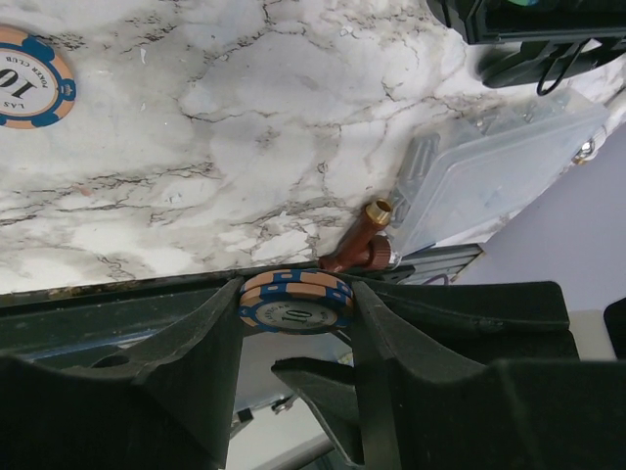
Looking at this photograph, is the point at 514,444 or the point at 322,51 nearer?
the point at 514,444

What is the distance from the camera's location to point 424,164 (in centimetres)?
30.6

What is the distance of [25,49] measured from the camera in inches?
5.51

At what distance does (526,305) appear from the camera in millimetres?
167

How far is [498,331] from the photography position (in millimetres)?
165

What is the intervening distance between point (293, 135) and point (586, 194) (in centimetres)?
54.0

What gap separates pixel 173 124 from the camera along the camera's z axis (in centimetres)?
19.7

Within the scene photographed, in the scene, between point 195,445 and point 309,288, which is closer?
point 195,445

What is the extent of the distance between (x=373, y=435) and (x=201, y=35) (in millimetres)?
169

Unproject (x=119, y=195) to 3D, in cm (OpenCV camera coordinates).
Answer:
(-11.1, -2.5, 21.7)

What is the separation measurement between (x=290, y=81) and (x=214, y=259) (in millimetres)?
164

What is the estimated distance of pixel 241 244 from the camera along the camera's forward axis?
1.041ft

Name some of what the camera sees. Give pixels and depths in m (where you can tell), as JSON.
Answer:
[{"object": "brown pipe fitting", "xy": [357, 245], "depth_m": 0.379}, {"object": "clear plastic box", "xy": [489, 166]}]

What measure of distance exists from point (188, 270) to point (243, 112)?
0.499 ft

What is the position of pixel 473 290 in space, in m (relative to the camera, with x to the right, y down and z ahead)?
(0.071, 0.023, 0.171)

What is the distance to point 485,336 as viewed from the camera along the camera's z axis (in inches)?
6.60

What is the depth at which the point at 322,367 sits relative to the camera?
0.460 ft

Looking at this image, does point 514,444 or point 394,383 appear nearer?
point 514,444
